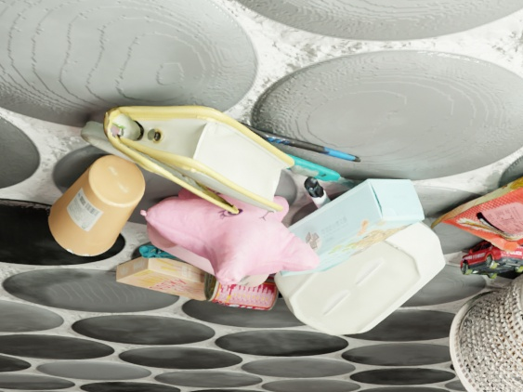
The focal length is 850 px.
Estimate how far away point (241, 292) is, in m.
1.188
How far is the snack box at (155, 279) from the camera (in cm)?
126.6
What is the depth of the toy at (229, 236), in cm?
89.1
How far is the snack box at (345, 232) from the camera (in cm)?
96.3
